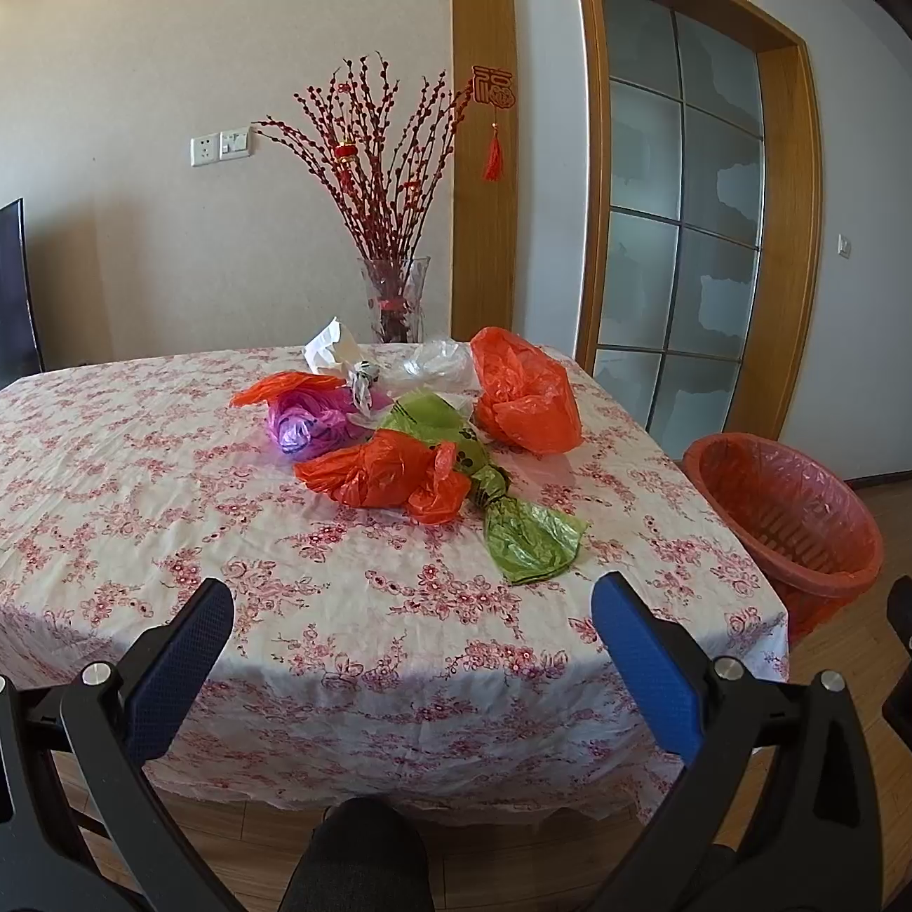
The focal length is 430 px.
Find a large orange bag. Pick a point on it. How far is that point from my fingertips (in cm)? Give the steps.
Where the fingertips would meet: at (413, 569), depth ≈ 13.1 cm
Large orange bag: at (525, 400), depth ≈ 35.1 cm
Forward = object depth − fingertip depth = 35.1 − 13.1 = 22.0 cm
Right of the fingertips ≈ 9.3 cm
Down from the fingertips ≈ -8.1 cm
Total distance = √(forward² + right² + down²) = √(22.0² + 9.3² + (-8.1)²) = 25.2 cm
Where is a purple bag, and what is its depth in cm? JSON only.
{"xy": [303, 424], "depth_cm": 34.9}
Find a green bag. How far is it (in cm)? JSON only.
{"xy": [521, 532], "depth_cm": 28.7}
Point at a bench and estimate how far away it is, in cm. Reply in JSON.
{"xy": [134, 477], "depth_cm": 34.9}
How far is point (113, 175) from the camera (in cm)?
80.5
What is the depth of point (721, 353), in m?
1.450
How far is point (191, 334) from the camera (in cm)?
108.3
